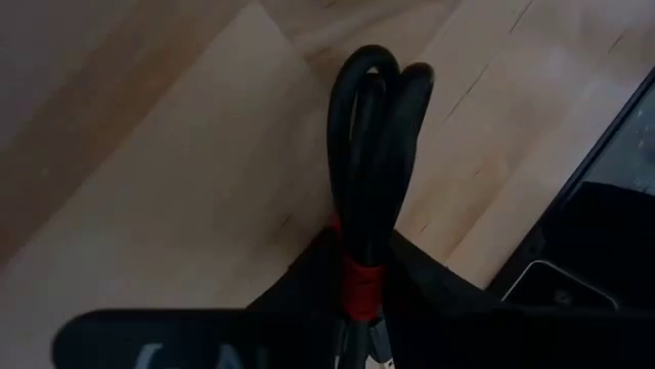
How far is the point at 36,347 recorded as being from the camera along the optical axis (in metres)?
0.074

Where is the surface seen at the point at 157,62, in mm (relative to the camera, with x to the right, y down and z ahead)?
(-34, -25, 66)

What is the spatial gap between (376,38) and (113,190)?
2.88 inches

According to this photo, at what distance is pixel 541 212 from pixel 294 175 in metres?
0.150

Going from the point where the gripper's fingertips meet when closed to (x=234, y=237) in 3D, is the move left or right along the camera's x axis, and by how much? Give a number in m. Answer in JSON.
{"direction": "left", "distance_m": 0.035}

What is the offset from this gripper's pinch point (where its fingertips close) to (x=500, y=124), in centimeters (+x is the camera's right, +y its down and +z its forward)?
(5.7, -4.4, 1.9)

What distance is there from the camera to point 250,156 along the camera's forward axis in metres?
0.083

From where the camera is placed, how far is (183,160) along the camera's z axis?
0.075m

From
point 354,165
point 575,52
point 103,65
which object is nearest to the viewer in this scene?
point 103,65

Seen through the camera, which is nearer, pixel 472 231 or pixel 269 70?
pixel 269 70

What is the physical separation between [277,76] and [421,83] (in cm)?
3.4

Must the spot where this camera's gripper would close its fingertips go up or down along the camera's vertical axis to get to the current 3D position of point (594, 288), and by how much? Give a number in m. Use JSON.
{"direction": "down", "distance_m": 0.032}

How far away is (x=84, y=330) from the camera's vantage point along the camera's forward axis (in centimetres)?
3.3

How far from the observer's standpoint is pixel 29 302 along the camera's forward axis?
0.229 feet

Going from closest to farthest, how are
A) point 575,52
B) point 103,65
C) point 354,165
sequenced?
point 103,65, point 354,165, point 575,52

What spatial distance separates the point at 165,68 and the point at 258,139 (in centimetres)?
2.5

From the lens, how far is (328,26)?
0.262ft

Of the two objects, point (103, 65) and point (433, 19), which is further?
point (433, 19)

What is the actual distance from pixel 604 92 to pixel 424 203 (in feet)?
0.390

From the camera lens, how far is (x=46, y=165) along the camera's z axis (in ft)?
0.206

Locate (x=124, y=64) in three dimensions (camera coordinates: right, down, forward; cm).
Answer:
(-3.9, -2.4, 6.3)

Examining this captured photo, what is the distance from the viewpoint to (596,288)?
16.7 centimetres

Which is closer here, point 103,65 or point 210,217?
point 103,65

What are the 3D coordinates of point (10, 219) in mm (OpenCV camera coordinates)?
(-62, 6, 63)

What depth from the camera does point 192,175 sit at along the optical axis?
77 mm

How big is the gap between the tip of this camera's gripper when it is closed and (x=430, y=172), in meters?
0.037
